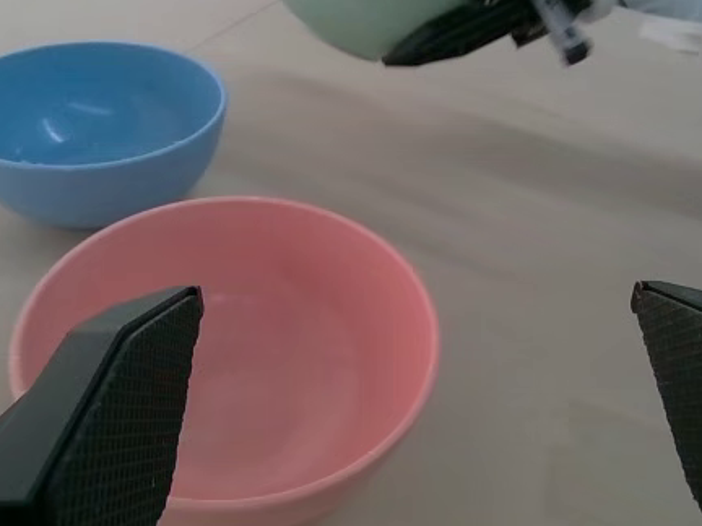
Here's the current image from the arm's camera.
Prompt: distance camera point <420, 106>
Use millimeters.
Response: Approx. 450 mm

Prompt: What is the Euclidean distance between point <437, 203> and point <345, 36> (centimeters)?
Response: Approx. 10.9 cm

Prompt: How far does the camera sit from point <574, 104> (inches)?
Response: Approx. 18.9 in

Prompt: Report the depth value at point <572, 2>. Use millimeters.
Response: Approx. 316 mm

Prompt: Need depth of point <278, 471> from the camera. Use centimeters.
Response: Approx. 22.8 cm

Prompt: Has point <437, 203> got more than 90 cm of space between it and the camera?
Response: No

